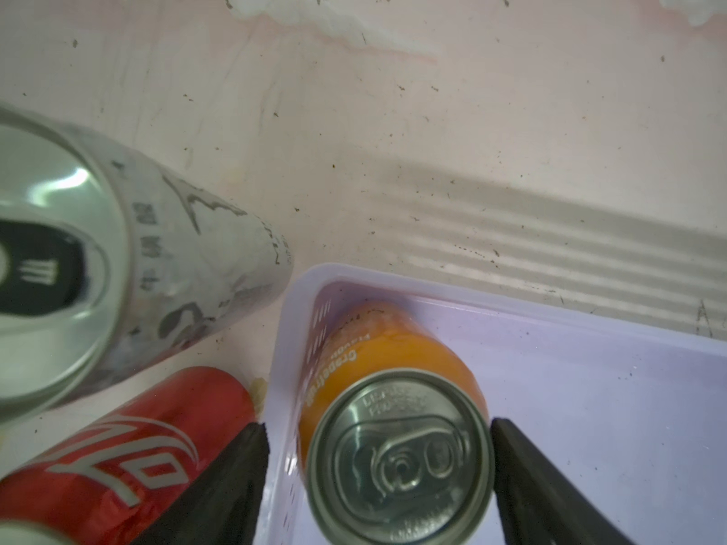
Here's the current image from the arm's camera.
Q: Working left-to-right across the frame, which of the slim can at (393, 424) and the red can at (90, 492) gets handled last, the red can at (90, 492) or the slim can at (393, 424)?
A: the slim can
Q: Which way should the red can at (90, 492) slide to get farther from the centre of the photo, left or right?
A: left
